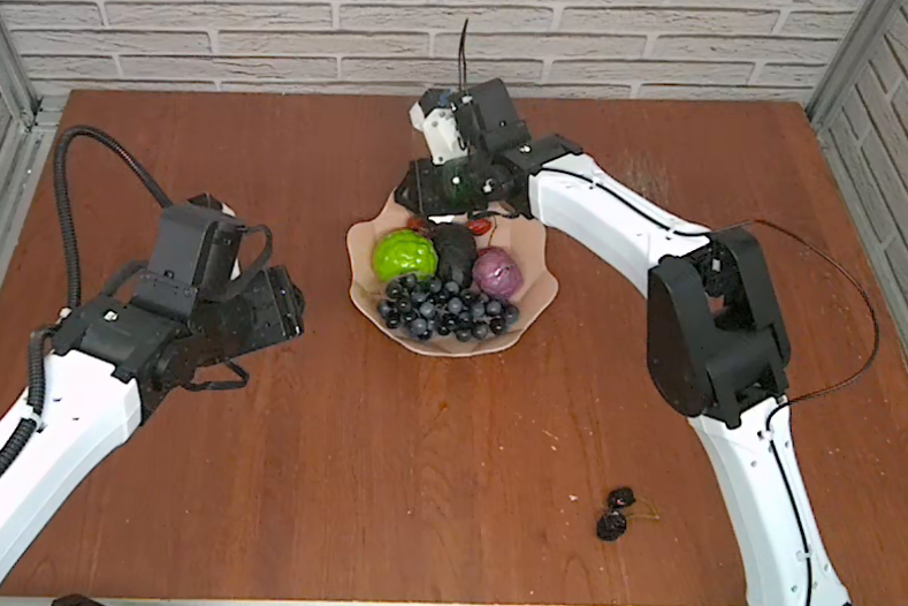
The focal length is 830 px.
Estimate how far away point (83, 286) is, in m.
0.636
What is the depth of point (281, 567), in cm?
83.2
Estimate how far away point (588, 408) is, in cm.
94.7
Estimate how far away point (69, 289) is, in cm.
63.6
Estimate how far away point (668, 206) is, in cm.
113.8
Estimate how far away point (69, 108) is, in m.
1.241
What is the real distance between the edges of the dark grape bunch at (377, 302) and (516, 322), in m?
0.161
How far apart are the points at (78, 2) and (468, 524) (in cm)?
83.7
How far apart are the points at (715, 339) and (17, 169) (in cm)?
97.9
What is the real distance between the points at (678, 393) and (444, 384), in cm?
35.5
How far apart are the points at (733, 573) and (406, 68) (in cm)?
76.3
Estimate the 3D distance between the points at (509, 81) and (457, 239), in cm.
33.5
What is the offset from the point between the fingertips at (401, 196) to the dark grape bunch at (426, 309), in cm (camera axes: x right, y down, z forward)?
2.6, 12.3, -12.6
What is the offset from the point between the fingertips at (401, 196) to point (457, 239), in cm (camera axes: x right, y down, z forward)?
6.9, 5.3, -1.5
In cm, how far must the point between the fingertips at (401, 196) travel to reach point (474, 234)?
10.4
